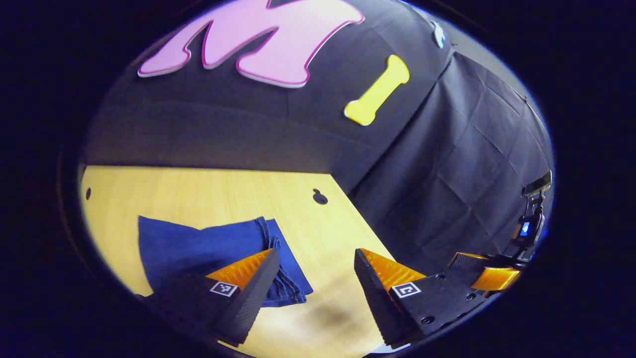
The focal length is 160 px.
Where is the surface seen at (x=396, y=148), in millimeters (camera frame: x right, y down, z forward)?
(366, -175, 660)

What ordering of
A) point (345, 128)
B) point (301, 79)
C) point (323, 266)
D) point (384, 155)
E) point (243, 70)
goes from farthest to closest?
point (384, 155), point (345, 128), point (323, 266), point (301, 79), point (243, 70)

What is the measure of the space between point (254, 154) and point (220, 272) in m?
0.362

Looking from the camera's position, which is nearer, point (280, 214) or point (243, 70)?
point (243, 70)

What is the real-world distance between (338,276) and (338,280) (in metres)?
0.011

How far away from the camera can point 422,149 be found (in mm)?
581

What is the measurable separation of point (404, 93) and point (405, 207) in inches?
22.34

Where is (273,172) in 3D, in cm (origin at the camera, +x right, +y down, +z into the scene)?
(-14.8, -3.4, 51.3)

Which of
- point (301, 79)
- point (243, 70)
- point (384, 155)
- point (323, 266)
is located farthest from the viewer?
point (384, 155)

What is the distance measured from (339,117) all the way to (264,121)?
195 millimetres

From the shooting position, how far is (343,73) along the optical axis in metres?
0.263

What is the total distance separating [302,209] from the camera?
469mm

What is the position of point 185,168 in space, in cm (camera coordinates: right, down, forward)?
(-35.6, -4.1, 31.6)

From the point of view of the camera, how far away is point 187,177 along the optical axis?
33.3 centimetres

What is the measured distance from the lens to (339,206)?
55.7cm

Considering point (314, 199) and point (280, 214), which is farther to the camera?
point (314, 199)

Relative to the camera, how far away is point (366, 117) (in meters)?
0.423

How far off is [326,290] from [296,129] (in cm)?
44.2

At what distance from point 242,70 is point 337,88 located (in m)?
0.208

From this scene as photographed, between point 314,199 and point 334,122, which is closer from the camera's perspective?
point 334,122

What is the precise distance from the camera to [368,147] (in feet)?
1.914

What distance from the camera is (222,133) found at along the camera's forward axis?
0.935 ft

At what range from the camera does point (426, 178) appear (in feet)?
1.946
